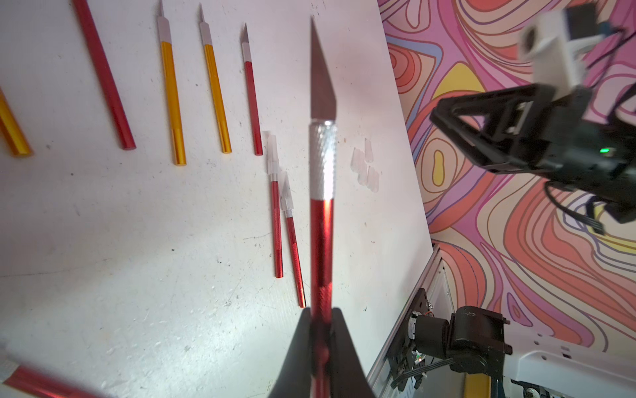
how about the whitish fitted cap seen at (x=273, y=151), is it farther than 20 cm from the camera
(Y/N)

Y.

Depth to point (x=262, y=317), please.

21.1 cm.

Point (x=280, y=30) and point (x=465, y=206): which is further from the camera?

Point (x=465, y=206).

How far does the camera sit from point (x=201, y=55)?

20.3 cm.

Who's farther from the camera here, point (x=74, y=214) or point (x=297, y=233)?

Point (x=297, y=233).

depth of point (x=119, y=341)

13.8 cm.

